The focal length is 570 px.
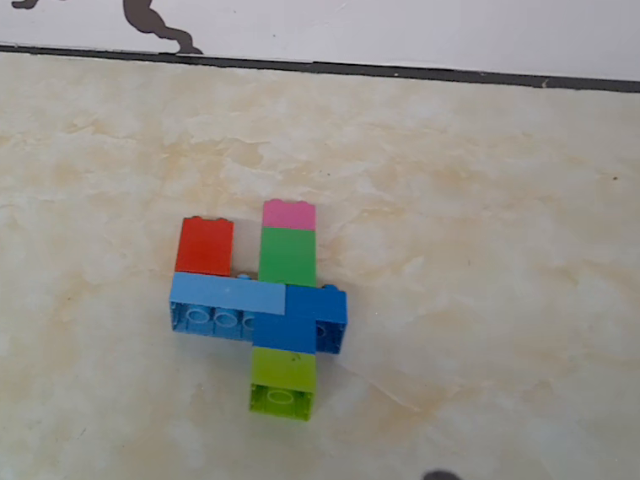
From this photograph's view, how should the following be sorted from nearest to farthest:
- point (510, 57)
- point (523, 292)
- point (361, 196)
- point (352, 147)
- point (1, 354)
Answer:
point (1, 354)
point (523, 292)
point (361, 196)
point (352, 147)
point (510, 57)

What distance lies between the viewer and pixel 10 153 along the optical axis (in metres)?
0.41

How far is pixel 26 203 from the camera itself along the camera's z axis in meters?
0.38

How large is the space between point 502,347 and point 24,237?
0.30 metres

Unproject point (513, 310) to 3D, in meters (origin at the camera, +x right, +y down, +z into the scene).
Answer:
(0.103, 0.035, 0.382)

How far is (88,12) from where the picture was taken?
50.1 cm

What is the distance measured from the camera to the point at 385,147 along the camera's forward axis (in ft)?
1.49

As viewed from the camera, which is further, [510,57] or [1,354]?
[510,57]

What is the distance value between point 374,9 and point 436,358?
0.29 m

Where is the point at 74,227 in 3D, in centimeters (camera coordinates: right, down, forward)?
(-17.1, -0.7, 37.1)

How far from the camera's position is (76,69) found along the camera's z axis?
477mm

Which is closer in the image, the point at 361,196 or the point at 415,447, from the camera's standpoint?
the point at 415,447

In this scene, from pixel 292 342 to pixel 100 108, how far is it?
0.27 meters

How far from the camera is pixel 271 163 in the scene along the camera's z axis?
1.417ft

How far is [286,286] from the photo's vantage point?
0.33 m

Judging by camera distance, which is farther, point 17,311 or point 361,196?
point 361,196

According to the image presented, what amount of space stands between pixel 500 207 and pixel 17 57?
1.390 feet

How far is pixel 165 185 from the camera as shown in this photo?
40.7 cm

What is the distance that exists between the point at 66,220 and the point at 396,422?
23.9 cm

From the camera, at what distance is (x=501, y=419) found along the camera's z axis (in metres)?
0.34

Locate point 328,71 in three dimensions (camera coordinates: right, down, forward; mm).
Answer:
(4, -147, 542)

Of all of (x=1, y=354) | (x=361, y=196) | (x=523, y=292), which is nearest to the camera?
(x=1, y=354)

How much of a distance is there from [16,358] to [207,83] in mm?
274
